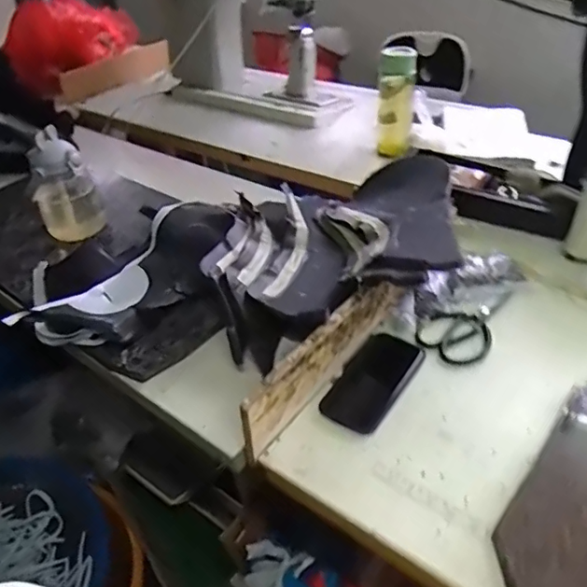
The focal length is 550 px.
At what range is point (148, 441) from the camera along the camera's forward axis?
54.43 inches

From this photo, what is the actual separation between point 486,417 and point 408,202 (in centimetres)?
43.2

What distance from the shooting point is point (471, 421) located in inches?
27.25

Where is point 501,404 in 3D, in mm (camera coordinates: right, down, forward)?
(265, 142, 705)

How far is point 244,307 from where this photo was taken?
2.640ft

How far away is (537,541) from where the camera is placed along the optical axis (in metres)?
0.558

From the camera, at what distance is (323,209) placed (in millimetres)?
1013

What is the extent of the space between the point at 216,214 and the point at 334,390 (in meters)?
0.454

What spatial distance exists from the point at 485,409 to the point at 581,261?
36.6cm

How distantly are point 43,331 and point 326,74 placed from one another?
227.7 cm

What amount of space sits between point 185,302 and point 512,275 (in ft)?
1.738

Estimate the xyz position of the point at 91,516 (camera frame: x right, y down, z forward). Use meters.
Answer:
(-0.429, 0.475, 1.161)

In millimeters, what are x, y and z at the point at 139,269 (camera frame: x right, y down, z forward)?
(-260, -41, 930)

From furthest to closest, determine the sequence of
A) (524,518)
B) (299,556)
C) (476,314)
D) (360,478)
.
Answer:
(299,556) → (476,314) → (360,478) → (524,518)

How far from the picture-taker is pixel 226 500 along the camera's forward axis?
150.2cm

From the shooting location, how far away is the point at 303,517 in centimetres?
103.3

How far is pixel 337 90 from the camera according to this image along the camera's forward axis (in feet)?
5.449

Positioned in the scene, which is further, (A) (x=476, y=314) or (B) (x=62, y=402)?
(B) (x=62, y=402)

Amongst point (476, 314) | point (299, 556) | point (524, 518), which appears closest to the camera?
point (524, 518)

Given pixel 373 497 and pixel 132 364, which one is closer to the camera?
pixel 373 497

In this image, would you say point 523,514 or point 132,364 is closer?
point 523,514

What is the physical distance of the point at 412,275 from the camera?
2.394 feet

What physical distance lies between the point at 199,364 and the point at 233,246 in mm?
192
